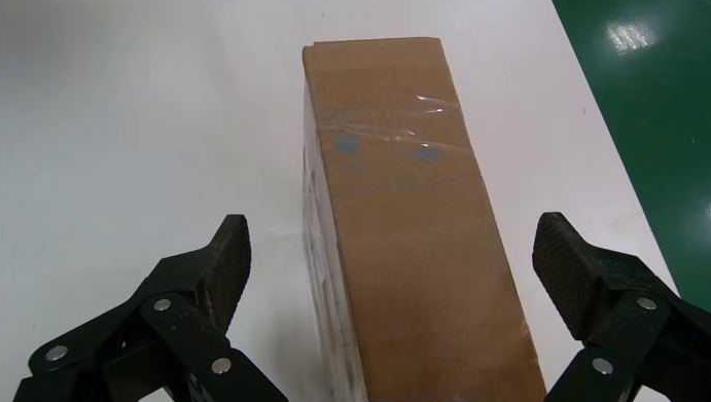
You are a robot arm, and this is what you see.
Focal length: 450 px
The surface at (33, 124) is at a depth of 411 mm.
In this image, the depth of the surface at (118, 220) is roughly 386 mm.
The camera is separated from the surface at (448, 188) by 149 mm.
